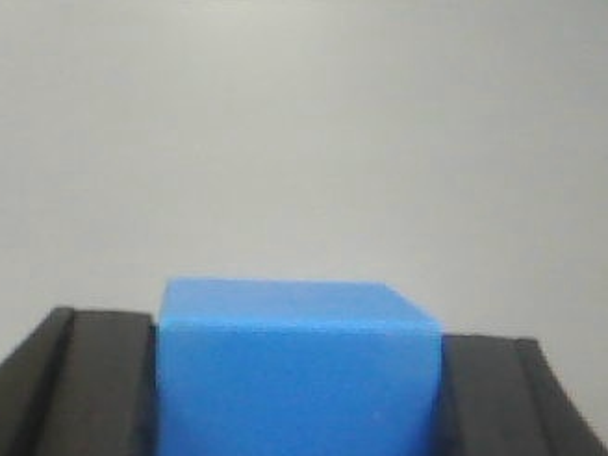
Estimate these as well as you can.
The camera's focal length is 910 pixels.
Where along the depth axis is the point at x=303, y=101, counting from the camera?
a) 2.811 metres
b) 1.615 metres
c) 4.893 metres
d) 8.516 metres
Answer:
b) 1.615 metres
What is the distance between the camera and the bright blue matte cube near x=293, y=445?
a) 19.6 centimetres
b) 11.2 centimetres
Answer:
b) 11.2 centimetres
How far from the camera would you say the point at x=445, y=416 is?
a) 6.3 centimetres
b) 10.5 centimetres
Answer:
b) 10.5 centimetres
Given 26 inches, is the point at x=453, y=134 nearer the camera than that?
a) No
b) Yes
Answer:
a) No
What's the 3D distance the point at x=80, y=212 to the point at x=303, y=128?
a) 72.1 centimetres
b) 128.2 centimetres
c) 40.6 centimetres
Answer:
c) 40.6 centimetres
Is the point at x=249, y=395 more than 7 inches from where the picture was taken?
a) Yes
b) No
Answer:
b) No
